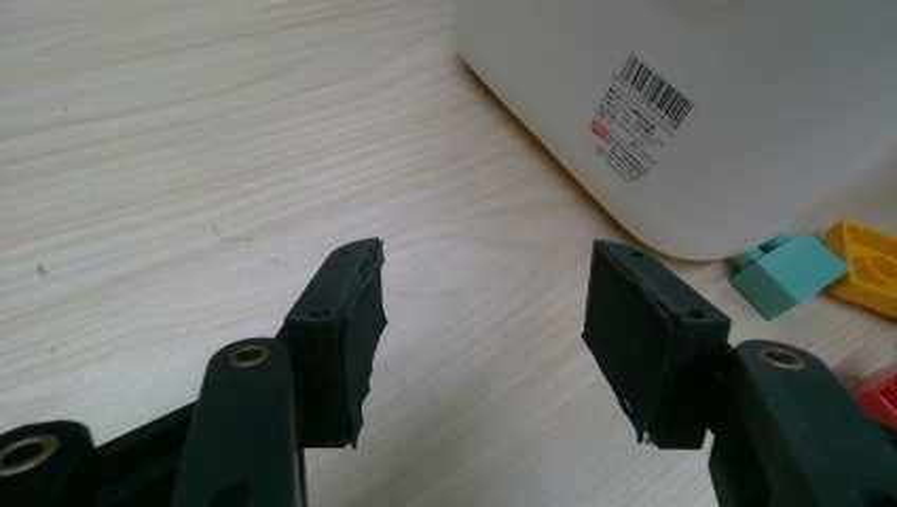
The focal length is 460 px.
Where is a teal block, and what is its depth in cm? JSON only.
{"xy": [792, 267], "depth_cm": 16.1}
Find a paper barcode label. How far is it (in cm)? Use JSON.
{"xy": [646, 106], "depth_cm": 13.6}
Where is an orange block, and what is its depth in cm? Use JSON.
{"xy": [864, 248], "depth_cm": 18.0}
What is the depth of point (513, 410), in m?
0.137
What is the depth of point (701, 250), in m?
0.156
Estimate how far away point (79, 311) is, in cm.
13.8
